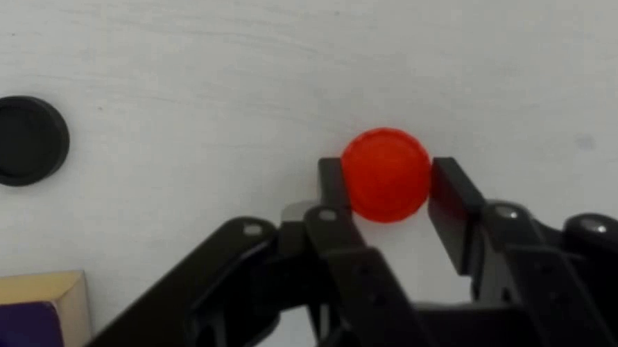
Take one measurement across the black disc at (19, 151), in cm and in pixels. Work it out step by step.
Physical size ≈ 3.2 cm
Edges: (19, 95), (19, 186)
Size in pixels = 186 - 95 = 91 px
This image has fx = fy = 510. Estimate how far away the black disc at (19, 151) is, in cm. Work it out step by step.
Depth = focal length × physical size / size in pixels = 510 × 3.2 / 91 = 17.9 cm
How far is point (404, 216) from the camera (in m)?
0.173
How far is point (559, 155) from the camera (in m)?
0.187
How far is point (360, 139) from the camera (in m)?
0.176
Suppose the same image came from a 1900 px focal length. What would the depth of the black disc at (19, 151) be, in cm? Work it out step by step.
Depth = focal length × physical size / size in pixels = 1900 × 3.2 / 91 = 66.8 cm
